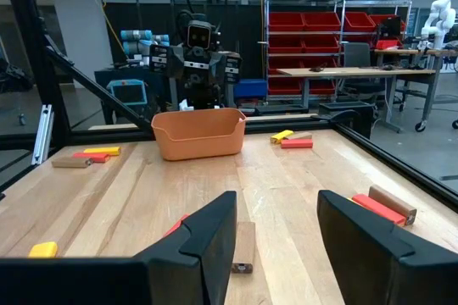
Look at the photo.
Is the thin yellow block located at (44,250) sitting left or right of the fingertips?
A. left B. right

A

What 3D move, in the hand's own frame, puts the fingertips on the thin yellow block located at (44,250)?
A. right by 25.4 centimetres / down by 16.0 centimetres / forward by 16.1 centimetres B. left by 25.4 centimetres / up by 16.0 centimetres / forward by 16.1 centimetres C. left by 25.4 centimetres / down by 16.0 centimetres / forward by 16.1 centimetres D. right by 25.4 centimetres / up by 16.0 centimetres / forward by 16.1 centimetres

C

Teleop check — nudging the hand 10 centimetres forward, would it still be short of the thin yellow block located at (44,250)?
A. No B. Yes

B

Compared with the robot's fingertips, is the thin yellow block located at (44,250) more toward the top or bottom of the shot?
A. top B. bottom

B

